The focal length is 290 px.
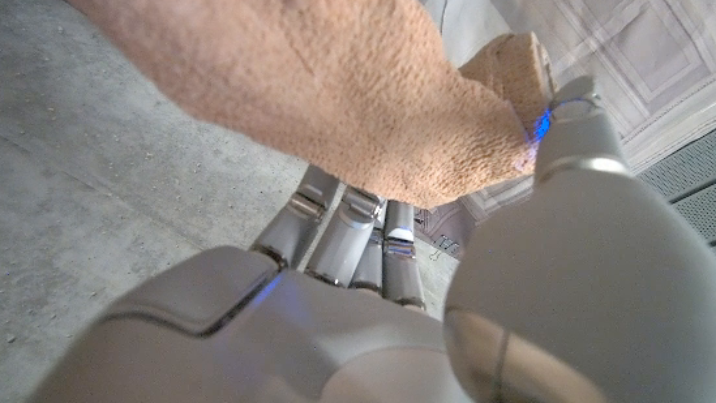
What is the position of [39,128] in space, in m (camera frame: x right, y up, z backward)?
(-0.443, 0.092, -0.462)

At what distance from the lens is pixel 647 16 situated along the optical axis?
0.291 metres

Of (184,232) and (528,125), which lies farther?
(184,232)

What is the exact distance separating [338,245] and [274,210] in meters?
0.531

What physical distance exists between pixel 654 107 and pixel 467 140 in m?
0.417

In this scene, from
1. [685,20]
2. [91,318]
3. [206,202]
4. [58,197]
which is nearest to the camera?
[685,20]

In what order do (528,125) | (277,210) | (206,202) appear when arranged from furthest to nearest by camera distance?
(277,210) > (206,202) > (528,125)

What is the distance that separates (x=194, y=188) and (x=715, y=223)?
1.423 metres

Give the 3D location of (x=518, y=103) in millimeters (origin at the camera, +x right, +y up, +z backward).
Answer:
(56, 31, -97)

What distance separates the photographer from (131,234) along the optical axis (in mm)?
451

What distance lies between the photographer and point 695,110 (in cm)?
33.3

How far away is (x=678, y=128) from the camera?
1.152ft

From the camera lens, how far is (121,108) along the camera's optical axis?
54.7cm

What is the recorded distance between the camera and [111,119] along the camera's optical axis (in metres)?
0.526

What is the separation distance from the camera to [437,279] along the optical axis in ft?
2.636

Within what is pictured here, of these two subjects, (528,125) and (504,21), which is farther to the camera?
(504,21)

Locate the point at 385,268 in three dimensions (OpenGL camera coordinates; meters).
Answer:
(0.012, -0.026, -0.121)

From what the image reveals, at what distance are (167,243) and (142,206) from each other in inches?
2.57

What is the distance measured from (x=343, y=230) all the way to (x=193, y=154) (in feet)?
1.831

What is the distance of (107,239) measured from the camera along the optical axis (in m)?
0.432

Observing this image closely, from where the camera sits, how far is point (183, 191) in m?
0.529

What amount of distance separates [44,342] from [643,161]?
786mm

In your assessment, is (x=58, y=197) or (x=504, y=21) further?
(x=58, y=197)
